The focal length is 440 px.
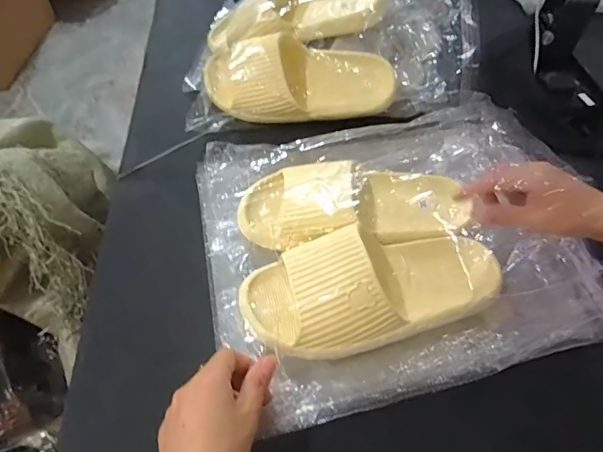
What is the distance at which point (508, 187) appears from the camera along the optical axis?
0.42 m

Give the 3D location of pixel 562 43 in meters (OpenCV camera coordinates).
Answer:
(0.374, -0.261, 0.604)

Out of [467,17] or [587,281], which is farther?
[467,17]

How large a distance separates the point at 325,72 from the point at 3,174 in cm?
38.9

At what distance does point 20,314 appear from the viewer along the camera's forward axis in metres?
0.52

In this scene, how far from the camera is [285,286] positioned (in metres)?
0.41

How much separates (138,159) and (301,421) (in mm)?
357

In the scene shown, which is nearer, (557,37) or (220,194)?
(220,194)

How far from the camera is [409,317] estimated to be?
1.374 feet

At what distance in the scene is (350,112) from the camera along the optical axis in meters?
0.56

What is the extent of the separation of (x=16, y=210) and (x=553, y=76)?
683mm

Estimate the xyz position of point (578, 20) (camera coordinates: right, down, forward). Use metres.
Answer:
(0.388, -0.287, 0.587)

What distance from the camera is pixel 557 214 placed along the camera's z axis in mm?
393

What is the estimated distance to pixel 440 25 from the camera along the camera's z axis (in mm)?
563

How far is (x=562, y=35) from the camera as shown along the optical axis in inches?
23.55

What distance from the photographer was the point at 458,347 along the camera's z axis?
1.294ft

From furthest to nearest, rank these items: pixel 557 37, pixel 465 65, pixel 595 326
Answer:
1. pixel 557 37
2. pixel 465 65
3. pixel 595 326

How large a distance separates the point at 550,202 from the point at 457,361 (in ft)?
0.55

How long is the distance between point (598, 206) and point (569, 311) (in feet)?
0.37

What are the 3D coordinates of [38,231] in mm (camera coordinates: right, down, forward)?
(-264, 5, 451)

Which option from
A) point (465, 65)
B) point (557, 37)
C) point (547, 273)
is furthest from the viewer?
point (557, 37)

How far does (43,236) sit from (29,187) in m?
0.05

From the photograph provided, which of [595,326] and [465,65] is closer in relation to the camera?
[595,326]
